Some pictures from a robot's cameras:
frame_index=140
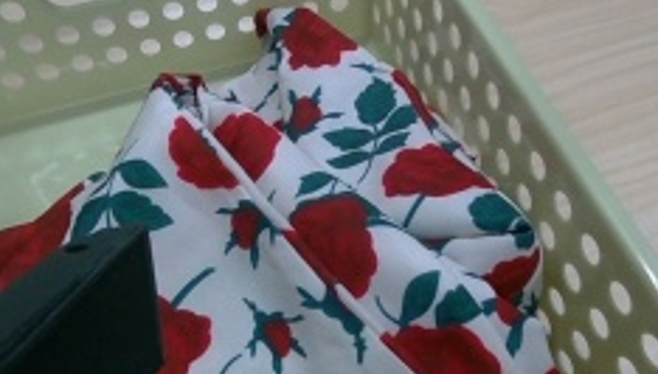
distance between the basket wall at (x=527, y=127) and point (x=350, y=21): 0.15 meters
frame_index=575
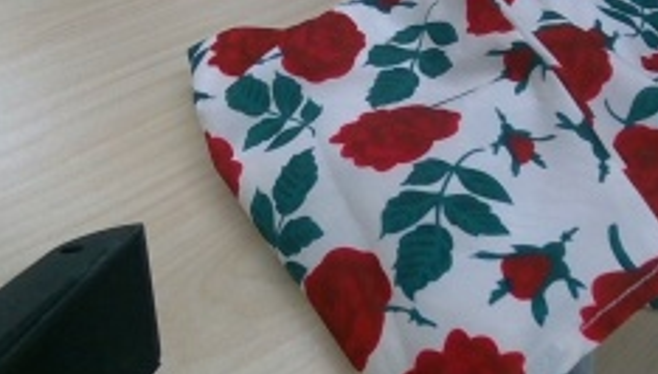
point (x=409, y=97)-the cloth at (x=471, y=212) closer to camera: the cloth at (x=471, y=212)
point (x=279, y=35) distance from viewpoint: 0.24 meters
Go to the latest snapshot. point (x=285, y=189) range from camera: 0.19 meters
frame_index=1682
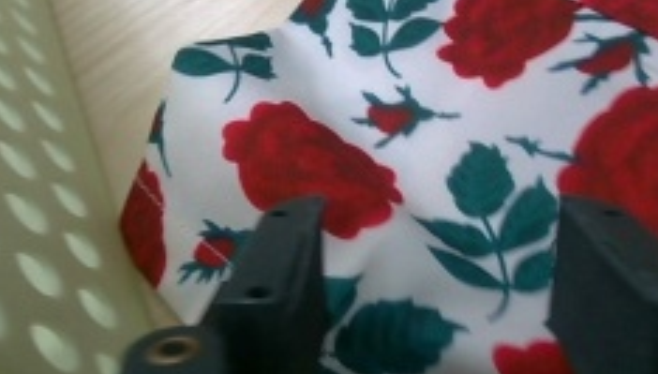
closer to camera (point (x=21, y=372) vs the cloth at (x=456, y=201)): point (x=21, y=372)
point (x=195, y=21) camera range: 0.19 meters
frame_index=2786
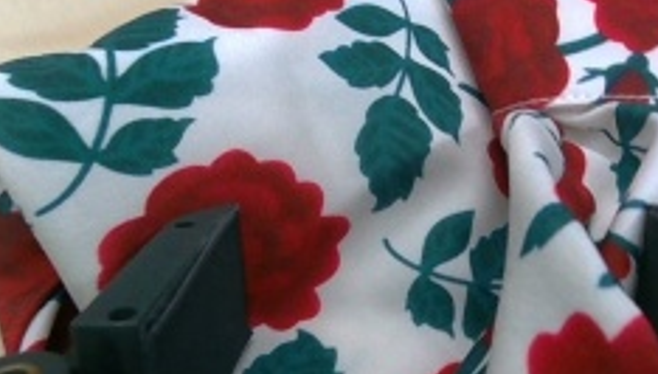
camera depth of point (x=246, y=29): 0.10 meters
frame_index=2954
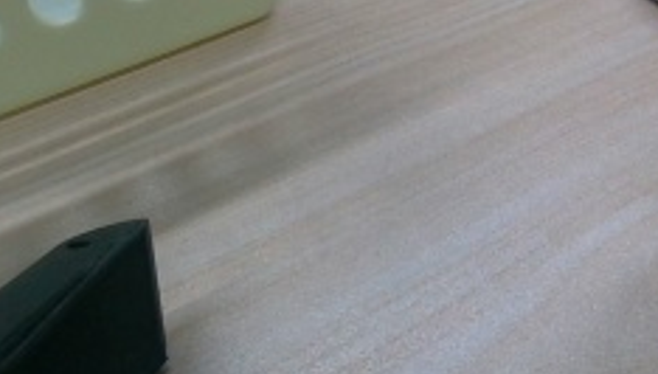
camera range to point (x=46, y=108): 0.13 meters
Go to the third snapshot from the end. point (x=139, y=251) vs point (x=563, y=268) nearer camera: point (x=563, y=268)
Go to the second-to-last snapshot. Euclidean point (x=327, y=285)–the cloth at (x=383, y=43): 0.05 meters
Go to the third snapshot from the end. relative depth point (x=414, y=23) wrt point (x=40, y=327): 0.05 meters
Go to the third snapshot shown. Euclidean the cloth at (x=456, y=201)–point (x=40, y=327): 0.07 meters
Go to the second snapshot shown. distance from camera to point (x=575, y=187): 0.16 meters
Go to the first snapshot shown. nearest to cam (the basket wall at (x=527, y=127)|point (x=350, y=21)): the basket wall at (x=527, y=127)
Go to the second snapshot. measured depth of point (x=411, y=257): 0.16 meters
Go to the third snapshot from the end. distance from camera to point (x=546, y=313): 0.09 meters
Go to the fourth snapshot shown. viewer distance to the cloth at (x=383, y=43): 0.12 meters
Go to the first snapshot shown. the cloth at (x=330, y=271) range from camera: 0.17 meters
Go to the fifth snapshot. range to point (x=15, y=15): 0.12 meters
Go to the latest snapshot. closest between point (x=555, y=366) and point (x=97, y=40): point (x=555, y=366)
